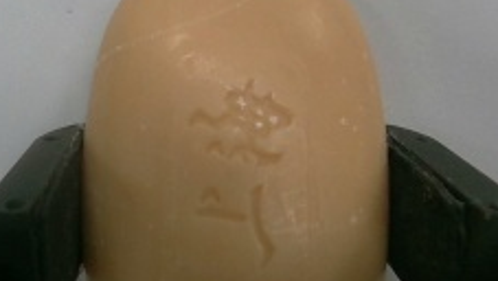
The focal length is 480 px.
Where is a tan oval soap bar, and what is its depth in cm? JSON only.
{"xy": [235, 150], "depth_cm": 7.1}
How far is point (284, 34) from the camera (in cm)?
7.8
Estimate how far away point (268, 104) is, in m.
0.073
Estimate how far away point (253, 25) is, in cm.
7.8
